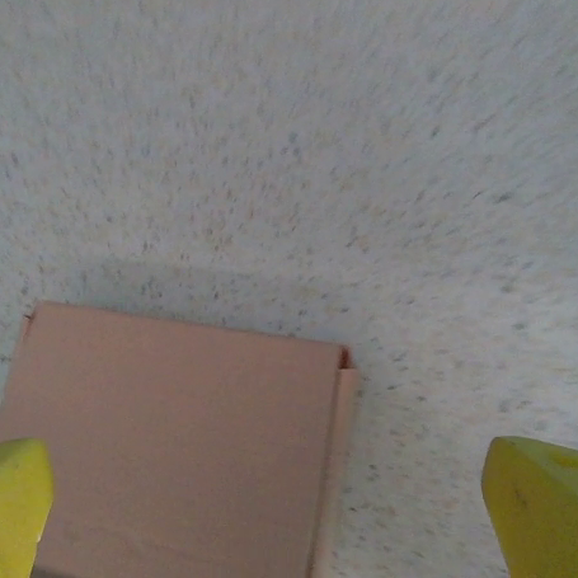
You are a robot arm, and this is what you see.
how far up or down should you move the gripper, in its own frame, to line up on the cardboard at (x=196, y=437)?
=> down: 7.0 centimetres
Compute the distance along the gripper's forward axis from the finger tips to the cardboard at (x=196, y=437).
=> 7.9 centimetres
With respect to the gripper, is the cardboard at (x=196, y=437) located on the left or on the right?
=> left
